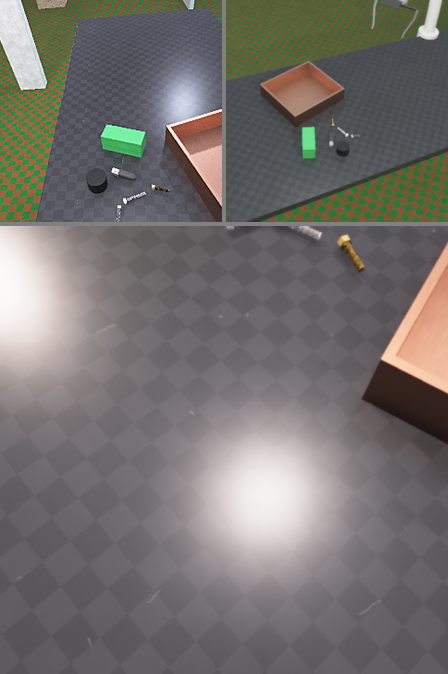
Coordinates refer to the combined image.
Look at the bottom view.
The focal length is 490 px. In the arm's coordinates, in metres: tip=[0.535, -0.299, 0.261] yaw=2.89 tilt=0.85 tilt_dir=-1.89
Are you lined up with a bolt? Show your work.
Bolt: at (347, 246)
Going straight down, the gripper lands at: (222, 642)
Error right in the image ≈ 0.081 m
Error up in the image ≈ 0.296 m
Image right, in the arm's axes = (cos(yaw), sin(yaw)) = (cos(2.89), sin(2.89)) = (-0.969, 0.249)
Image up, in the arm's axes = (-sin(yaw), cos(yaw)) = (-0.249, -0.969)
Move = error right · image right + error up · image up = 0.081 · (-0.969, 0.249) + 0.296 · (-0.249, -0.969) = (-0.152, -0.267) m
Target = tip + move = (0.535, -0.299) + (-0.152, -0.267) = (0.383, -0.566) m
Length of the move = √((-0.152)² + (-0.267)²) = 0.307 m
Lined up (within 0.02 m)? 0.307 ≥ 0.02, so no
